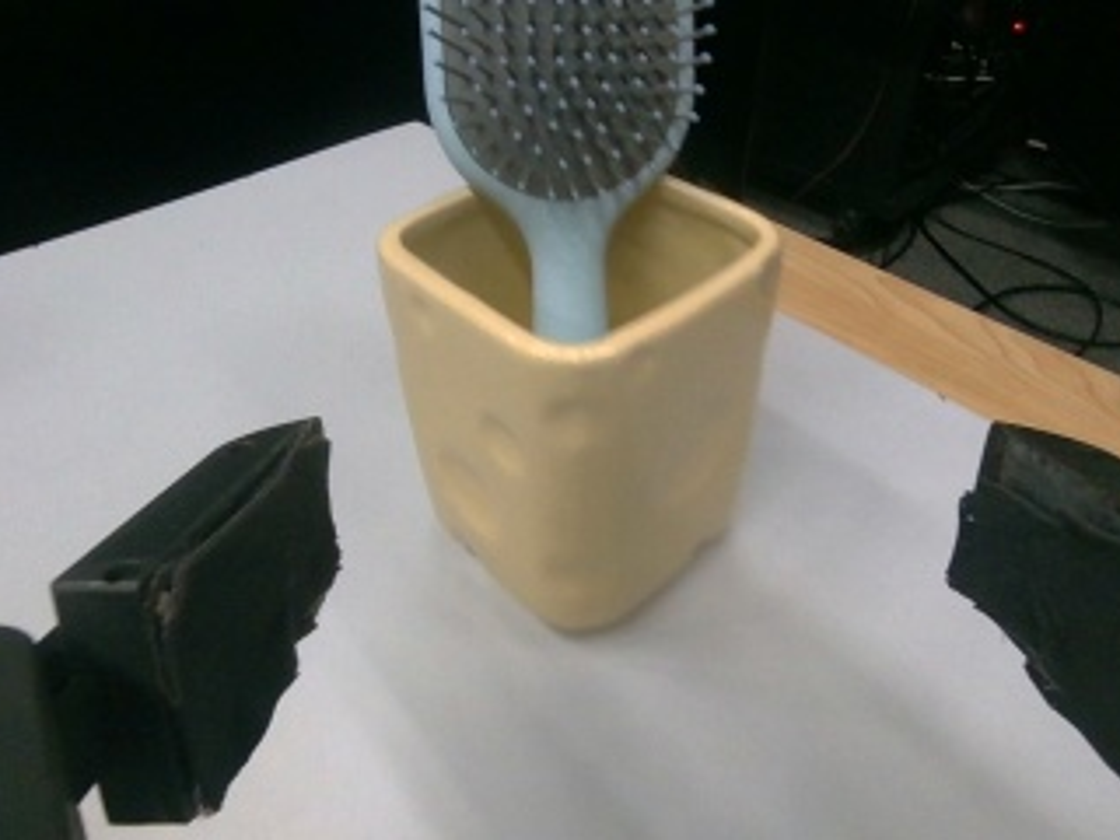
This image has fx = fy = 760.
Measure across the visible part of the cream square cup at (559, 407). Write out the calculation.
Real span ≈ 9.7 cm
Edges: (412, 415), (754, 397)
Span in the image = √((754 − 412)² + (415 − 397)²) = 342 px
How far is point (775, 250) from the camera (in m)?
0.189
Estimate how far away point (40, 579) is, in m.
0.253
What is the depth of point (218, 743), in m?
0.068
